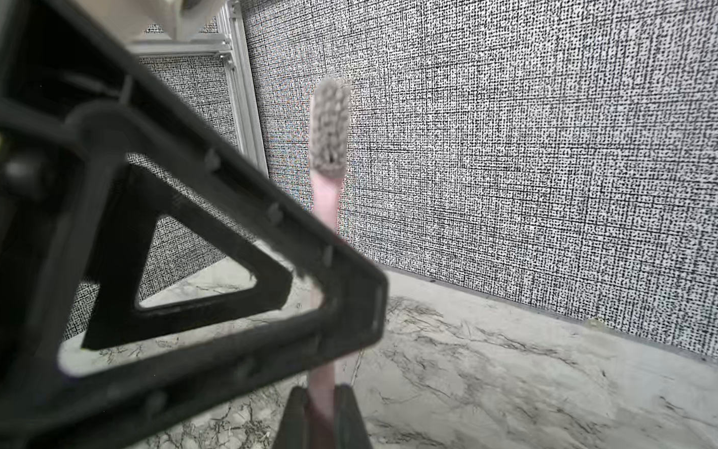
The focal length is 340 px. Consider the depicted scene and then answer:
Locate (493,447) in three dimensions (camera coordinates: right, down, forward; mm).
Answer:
(115, 181, 318)

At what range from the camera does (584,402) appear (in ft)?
1.17

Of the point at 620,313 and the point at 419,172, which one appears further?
the point at 419,172

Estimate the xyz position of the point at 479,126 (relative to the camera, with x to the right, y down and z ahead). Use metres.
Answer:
(0.154, -0.120, 0.459)

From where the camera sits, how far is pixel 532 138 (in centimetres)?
42.8

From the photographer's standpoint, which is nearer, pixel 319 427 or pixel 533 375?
pixel 319 427

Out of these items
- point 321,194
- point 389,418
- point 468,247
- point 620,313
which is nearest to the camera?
point 321,194

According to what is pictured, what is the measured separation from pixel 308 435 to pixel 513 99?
44.0 cm

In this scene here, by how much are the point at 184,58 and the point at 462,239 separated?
57.0cm

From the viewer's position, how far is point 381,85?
1.711ft

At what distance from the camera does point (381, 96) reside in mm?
527

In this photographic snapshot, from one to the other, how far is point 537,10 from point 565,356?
0.35m

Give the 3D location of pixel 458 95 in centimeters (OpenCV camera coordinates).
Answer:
(12.8, -16.0, 46.2)

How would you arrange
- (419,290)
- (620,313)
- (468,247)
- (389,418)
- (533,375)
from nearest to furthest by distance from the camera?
(389,418), (533,375), (620,313), (468,247), (419,290)

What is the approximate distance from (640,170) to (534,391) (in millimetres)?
236

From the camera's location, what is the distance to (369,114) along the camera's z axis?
549 mm

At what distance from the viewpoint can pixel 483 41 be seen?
42.5cm

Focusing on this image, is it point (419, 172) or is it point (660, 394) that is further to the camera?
point (419, 172)

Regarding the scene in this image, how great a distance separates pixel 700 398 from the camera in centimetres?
35.4

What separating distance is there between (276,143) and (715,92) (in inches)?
24.02

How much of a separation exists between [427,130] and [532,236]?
19.0 cm

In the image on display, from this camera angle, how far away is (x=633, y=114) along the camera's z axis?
0.37 meters

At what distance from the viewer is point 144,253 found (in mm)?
119
